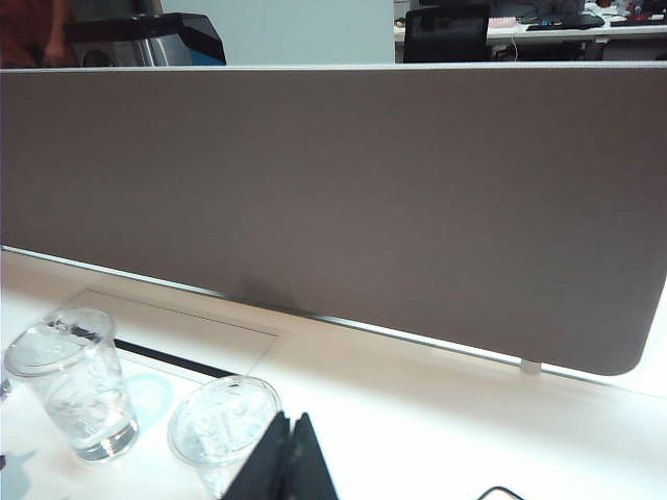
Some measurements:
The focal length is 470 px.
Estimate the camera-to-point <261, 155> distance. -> 0.550 m
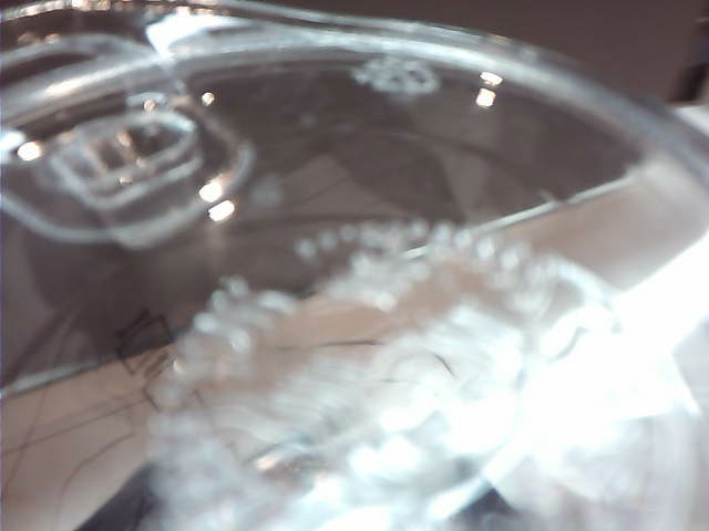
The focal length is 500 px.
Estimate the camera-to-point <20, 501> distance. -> 0.296 m
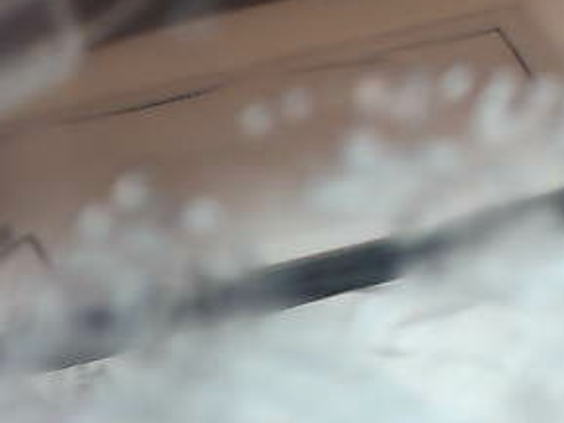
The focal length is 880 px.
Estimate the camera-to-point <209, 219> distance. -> 0.245 m
